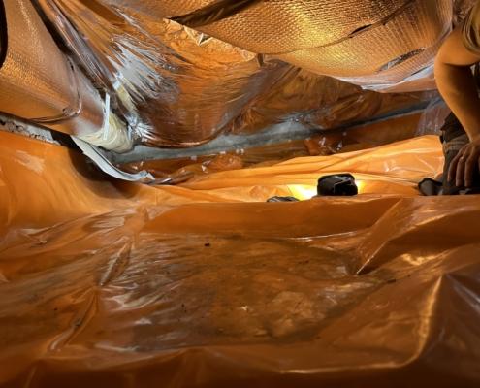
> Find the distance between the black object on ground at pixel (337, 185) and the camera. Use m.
2.65
